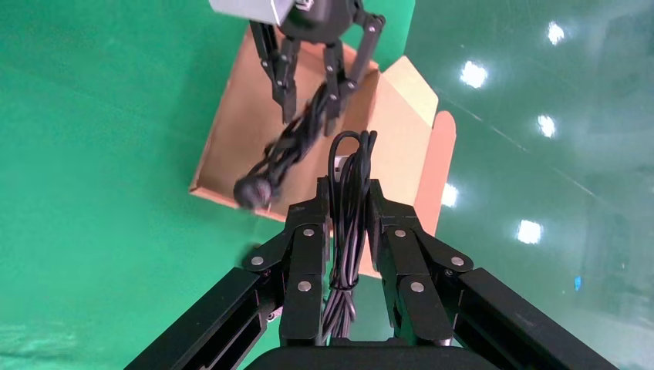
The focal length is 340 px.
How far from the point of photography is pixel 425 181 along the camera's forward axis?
1.925 ft

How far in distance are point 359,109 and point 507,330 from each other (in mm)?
426

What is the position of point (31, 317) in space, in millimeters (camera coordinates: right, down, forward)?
(-284, 123, 318)

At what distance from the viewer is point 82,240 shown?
1.114 feet

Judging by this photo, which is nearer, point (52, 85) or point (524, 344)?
point (524, 344)

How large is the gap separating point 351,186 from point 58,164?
13.26 inches

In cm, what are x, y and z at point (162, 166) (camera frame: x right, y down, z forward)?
(-18.8, -2.6, 37.8)

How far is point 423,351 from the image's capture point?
6.4cm

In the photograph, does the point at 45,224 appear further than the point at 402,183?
No

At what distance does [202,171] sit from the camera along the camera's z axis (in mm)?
396

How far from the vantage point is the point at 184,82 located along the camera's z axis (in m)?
0.392

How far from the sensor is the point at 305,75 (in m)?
0.465

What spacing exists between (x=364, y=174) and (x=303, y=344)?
85mm

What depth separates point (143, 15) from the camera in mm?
373

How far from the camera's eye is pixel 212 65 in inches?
16.06

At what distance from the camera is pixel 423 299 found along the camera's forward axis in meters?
0.081

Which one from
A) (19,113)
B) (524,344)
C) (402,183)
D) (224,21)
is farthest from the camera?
(402,183)

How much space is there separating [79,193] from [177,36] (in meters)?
0.205

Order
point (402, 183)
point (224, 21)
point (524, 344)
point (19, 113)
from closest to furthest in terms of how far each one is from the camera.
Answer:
point (524, 344), point (19, 113), point (224, 21), point (402, 183)

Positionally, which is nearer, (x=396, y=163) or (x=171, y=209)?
(x=171, y=209)

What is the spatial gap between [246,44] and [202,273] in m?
0.288

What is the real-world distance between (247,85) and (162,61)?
0.098m

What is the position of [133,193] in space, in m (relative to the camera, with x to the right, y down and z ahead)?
(-0.213, 0.005, 0.363)
